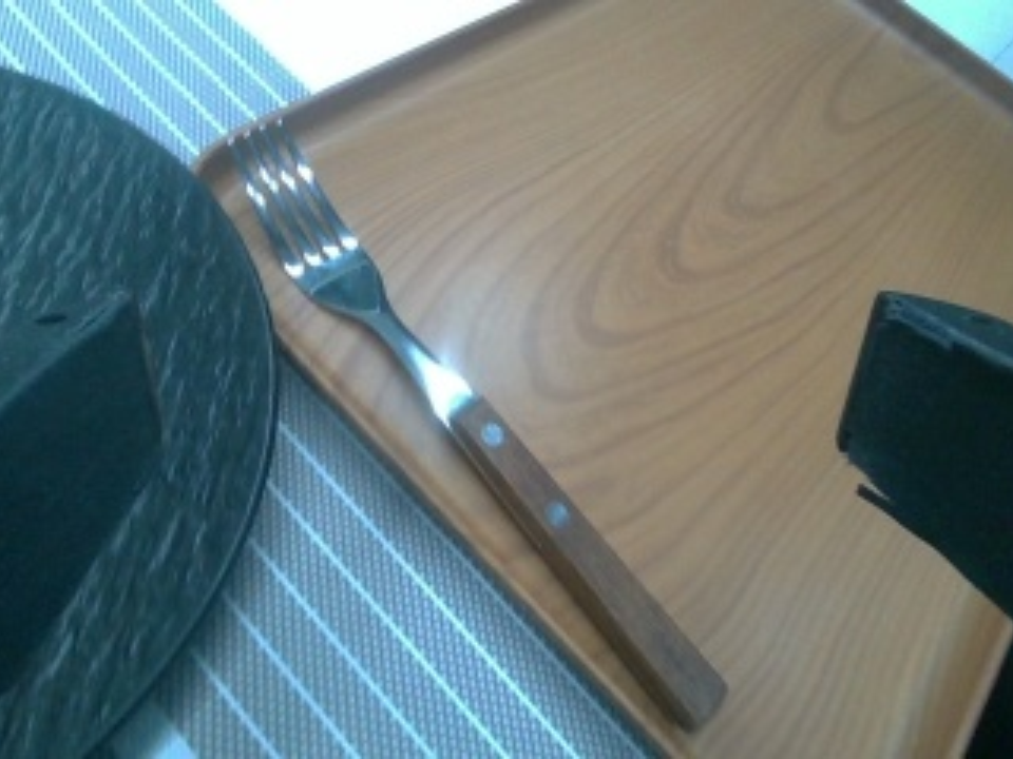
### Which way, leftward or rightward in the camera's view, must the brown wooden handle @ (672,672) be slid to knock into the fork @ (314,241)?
leftward

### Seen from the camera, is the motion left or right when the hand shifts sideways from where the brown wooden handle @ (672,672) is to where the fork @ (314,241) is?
left

